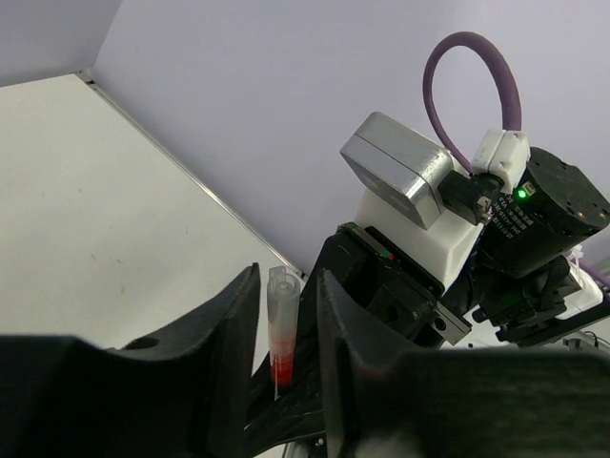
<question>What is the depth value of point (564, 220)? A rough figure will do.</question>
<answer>7 in.</answer>
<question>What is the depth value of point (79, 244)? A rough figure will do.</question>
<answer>21 in.</answer>
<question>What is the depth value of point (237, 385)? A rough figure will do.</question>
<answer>4 in.</answer>
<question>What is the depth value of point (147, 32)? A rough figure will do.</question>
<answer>28 in.</answer>
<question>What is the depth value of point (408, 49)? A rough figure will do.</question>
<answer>25 in.</answer>
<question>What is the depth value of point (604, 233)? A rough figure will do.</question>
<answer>28 in.</answer>
